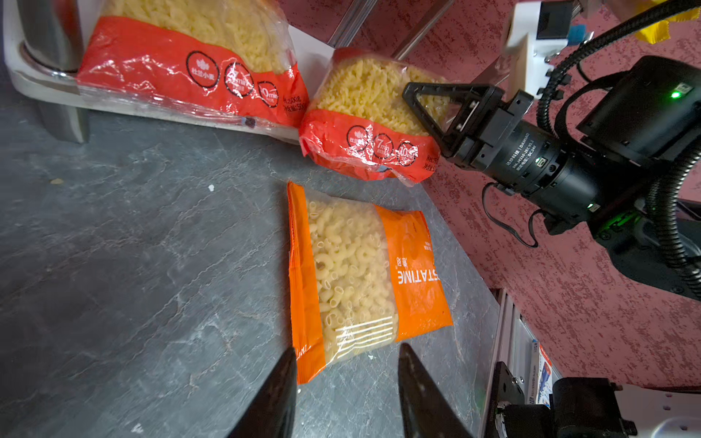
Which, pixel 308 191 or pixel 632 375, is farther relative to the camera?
pixel 632 375

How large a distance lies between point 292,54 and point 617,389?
497 mm

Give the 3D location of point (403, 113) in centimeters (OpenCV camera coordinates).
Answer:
(5.9, -10.2, 25.9)

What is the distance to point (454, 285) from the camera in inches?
18.66

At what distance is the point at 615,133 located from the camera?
0.636 feet

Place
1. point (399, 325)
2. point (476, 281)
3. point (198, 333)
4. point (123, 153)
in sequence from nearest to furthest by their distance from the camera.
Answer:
point (198, 333) → point (123, 153) → point (399, 325) → point (476, 281)

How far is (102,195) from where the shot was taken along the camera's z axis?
19.4 centimetres

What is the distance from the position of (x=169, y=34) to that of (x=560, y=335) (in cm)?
82.6

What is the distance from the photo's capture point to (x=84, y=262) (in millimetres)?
171

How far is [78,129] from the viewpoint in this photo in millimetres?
189

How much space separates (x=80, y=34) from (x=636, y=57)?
2.243 ft

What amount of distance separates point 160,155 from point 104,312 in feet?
0.446

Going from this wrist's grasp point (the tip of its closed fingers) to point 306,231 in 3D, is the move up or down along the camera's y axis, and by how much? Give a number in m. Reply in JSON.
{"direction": "up", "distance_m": 0.037}

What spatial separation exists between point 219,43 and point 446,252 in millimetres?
484

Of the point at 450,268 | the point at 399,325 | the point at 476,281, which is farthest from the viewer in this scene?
the point at 476,281

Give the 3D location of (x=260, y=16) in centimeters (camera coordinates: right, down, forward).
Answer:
(-8.3, -17.7, 23.2)

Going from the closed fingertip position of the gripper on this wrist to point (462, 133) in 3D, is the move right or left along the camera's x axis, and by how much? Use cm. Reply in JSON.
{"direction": "right", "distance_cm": 10.9}

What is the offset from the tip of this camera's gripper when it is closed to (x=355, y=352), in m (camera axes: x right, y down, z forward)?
(0.009, 0.078, 0.158)

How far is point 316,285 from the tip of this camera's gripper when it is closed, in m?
0.159

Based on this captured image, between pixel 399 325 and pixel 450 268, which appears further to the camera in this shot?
pixel 450 268

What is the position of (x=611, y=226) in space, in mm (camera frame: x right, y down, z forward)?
(216, 7, 202)

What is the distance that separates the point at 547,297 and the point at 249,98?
27.58 inches

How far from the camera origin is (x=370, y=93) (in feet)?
0.831

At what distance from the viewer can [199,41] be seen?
175mm

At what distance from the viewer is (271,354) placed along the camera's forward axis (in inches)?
8.71

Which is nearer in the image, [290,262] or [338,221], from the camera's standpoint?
[290,262]

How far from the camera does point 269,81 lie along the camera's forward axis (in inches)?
8.44
